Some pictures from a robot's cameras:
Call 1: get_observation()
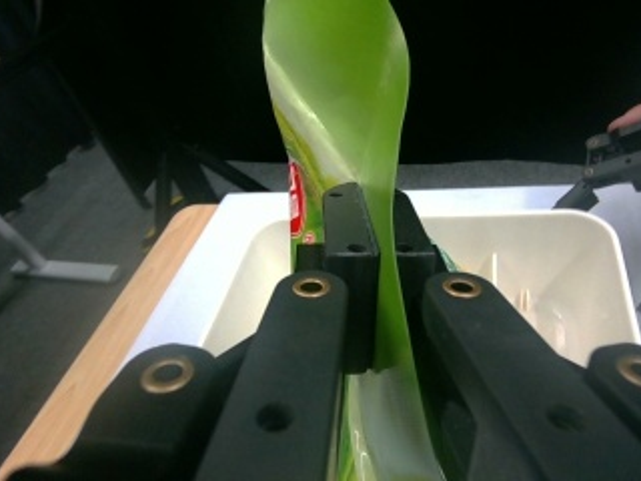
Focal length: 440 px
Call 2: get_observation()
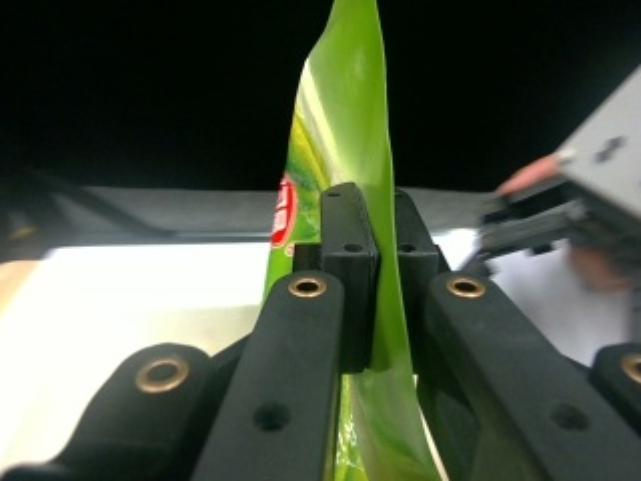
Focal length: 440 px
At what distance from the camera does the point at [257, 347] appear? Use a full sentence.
The distance between the lens and the point at [257, 347] is 6.2cm.
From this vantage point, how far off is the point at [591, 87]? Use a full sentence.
Relative to the camera, the point at [591, 87] sits at a depth of 103.9cm.
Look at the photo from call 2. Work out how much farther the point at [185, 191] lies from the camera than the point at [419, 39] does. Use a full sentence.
From the camera, the point at [185, 191] is more distant than the point at [419, 39] by 44.3cm.
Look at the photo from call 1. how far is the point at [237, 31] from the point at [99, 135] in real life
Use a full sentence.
The 3D distance between the point at [99, 135] and the point at [237, 31] comes to 48.9cm.
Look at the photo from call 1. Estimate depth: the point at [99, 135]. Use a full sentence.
Measured from the camera, the point at [99, 135] is 124.6cm away.
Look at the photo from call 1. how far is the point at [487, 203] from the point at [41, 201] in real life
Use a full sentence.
The straight-line distance between the point at [41, 201] and the point at [487, 203] is 222.8cm.
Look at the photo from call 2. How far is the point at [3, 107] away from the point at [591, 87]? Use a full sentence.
In the real scene, the point at [3, 107] and the point at [591, 87] are separated by 146.7cm, point to point.
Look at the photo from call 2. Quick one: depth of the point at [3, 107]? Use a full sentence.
From the lens, the point at [3, 107] is about 111.2cm away.
